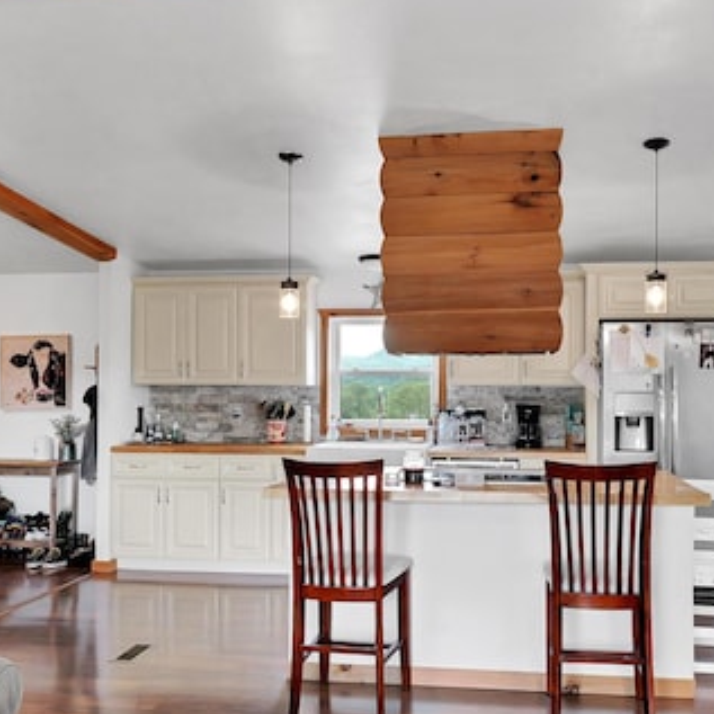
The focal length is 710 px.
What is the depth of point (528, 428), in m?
5.531
